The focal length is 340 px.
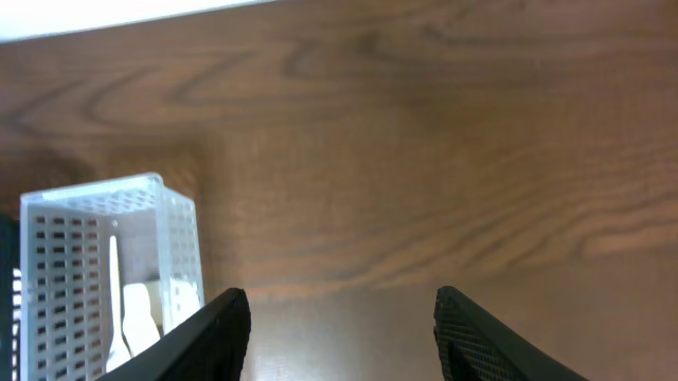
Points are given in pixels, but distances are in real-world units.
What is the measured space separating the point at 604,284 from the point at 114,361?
0.50 meters

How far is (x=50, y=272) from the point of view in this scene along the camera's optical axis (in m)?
0.30

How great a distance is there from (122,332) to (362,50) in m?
0.40

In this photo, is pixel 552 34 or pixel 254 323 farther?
pixel 552 34

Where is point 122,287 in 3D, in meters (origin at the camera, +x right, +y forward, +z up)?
(-0.227, 0.362, -0.105)

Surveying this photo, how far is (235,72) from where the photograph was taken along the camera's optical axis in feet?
1.32

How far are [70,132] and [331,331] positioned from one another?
1.227ft

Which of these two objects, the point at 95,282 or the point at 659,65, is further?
the point at 659,65

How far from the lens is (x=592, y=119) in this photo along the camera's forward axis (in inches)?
15.00

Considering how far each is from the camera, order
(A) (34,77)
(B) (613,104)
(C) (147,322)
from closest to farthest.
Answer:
(C) (147,322), (B) (613,104), (A) (34,77)

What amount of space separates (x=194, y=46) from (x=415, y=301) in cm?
38.7

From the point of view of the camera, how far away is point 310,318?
356 millimetres

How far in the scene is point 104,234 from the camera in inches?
14.55

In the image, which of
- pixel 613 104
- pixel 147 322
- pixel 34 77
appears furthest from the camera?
pixel 34 77

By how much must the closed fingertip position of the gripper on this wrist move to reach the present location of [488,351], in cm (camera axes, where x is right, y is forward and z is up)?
(2.9, -3.0, 0.4)

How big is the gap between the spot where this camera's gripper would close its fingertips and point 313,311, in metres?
0.28

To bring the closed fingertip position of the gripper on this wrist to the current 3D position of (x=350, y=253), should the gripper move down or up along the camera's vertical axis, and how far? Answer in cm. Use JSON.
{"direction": "down", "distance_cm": 3.4}

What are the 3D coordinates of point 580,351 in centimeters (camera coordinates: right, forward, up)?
(24.5, 34.2, -16.4)

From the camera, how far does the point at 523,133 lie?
38.1 centimetres

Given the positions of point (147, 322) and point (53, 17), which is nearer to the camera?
point (147, 322)

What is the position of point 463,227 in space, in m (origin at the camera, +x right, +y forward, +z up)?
(0.136, 0.366, -0.041)

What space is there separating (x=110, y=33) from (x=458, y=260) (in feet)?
1.60

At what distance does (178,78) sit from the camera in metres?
0.40

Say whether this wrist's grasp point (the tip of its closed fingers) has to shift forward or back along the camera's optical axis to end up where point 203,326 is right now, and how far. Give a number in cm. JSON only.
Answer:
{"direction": "back", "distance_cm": 2.4}

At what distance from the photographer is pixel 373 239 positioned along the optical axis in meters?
0.37

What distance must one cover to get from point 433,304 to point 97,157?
16.02 inches

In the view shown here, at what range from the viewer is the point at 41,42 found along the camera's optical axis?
41.7 cm
